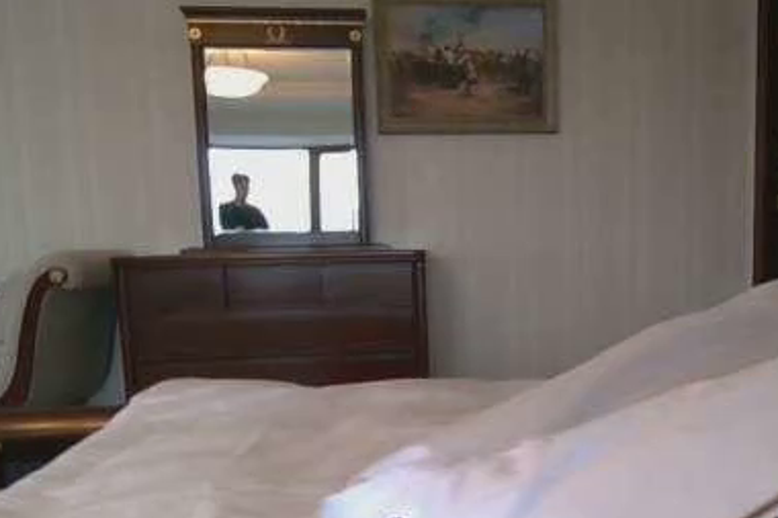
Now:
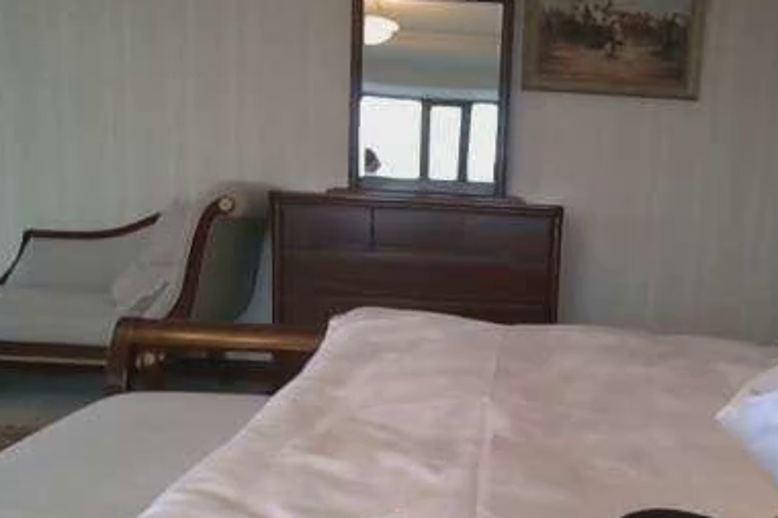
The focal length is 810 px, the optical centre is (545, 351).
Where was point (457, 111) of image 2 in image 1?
[313, 160]
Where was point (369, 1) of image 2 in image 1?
[211, 53]
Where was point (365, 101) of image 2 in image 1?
[213, 157]
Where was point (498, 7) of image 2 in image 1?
[346, 52]
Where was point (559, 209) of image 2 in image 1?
[421, 253]
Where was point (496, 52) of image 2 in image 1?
[348, 98]
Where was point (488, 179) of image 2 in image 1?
[351, 227]
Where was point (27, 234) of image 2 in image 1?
out of view
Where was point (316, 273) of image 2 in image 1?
[168, 339]
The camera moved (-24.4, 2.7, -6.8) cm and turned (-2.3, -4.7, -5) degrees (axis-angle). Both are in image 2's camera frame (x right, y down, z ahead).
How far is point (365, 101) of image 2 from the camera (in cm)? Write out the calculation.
Same point in image 1: (213, 157)
Lens distortion: small
Corrected for the turn = (213, 157) rotated by (2.3, 4.7, 5) degrees = (304, 103)
Parallax in x = 304 − 365 = -61 px
Pixels from centre = 304 − 545 = -241 px
Depth = (focal length × move right − pixels from centre × move ahead) / parallax = (810 × (-24.4) − (-241) × (-6.8)) / (-61) = (-19764 − 1638.8) / (-61) = -21402.8 / (-61) = 350.9 cm
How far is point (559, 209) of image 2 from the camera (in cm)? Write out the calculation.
Same point in image 1: (421, 253)
Lens distortion: small
Corrected for the turn = (421, 253) rotated by (2.3, 4.7, 5) degrees = (498, 213)
Parallax in x = 498 − 559 = -61 px
Pixels from centre = 498 − 545 = -47 px
Depth = (focal length × move right − pixels from centre × move ahead) / parallax = (810 × (-24.4) − (-47) × (-6.8)) / (-61) = (-19764 − 319.6) / (-61) = -20083.6 / (-61) = 329.2 cm
